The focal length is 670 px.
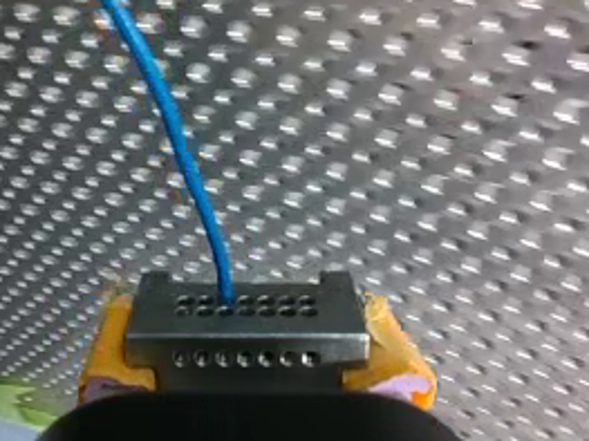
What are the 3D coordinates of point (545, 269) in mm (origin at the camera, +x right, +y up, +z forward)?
(102, -20, 288)

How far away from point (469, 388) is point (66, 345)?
27.2cm

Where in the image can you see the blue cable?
(164, 115)

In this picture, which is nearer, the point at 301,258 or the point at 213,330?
the point at 213,330

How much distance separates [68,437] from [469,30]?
0.197 metres

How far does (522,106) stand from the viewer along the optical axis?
0.244 meters

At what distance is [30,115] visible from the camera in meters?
0.322

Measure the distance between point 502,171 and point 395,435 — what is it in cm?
20.1

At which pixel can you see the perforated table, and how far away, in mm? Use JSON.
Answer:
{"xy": [482, 162], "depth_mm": 264}

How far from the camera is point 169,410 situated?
0.263 feet

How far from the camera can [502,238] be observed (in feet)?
0.933

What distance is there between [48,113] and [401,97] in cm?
17.2

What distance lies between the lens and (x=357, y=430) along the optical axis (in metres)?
0.079

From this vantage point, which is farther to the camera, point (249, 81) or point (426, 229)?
point (426, 229)

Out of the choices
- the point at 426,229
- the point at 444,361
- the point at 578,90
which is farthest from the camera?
the point at 444,361

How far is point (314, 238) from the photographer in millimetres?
317

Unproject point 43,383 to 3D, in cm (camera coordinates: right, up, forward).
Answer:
(-19.6, -12.8, 51.3)

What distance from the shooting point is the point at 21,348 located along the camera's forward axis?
1.596 feet

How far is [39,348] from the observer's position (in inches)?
18.75
